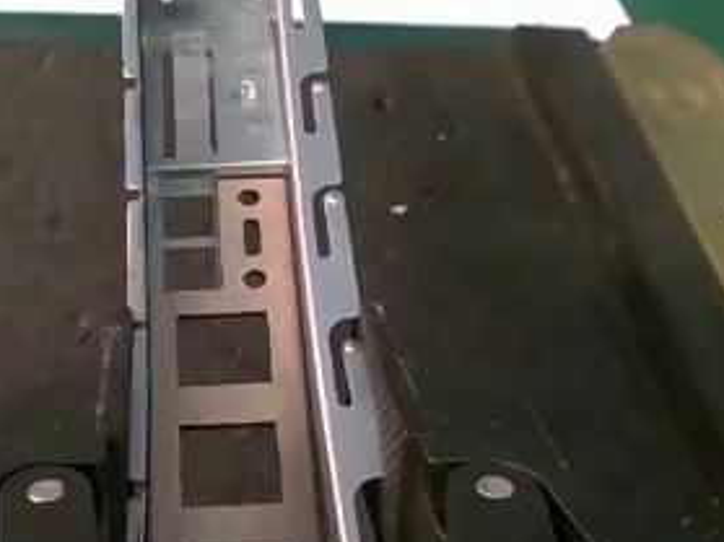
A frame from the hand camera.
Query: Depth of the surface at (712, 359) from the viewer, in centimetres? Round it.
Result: 26
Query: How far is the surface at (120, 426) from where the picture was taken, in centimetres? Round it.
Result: 13
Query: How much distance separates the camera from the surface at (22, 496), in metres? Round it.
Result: 0.11
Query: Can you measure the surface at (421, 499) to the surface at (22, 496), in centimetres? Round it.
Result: 4
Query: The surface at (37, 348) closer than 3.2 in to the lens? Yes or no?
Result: No
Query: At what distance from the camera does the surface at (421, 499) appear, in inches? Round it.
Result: 5
